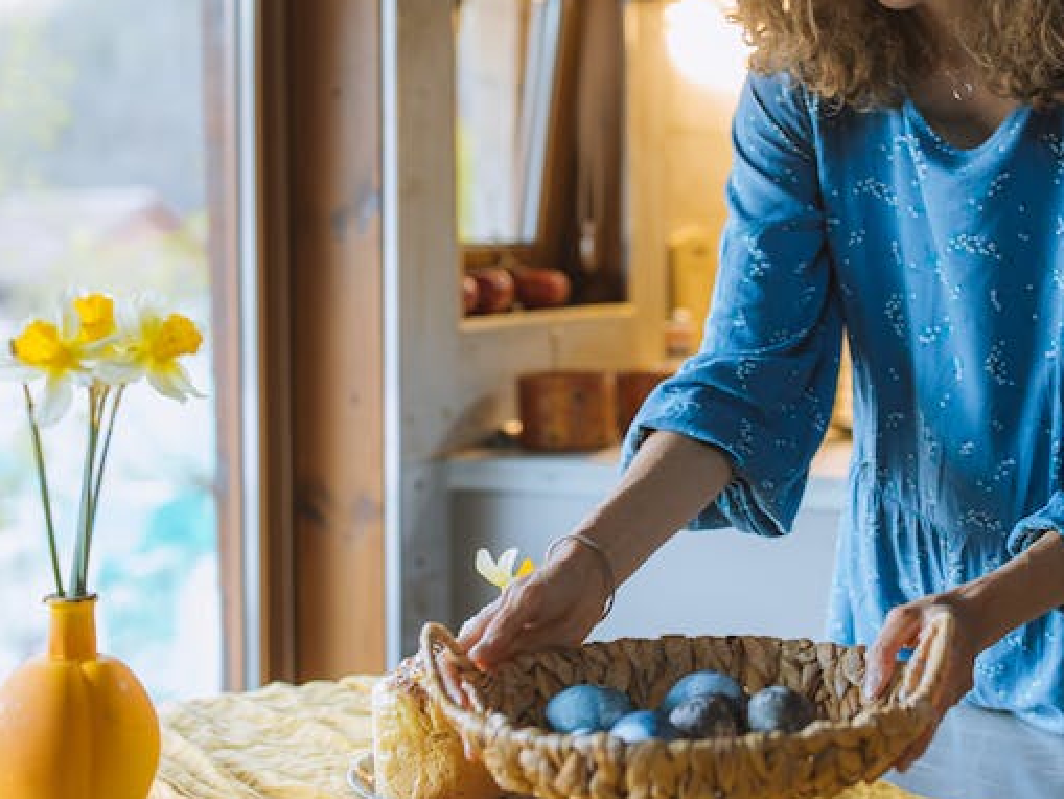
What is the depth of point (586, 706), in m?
1.065
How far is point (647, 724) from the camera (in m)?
1.003
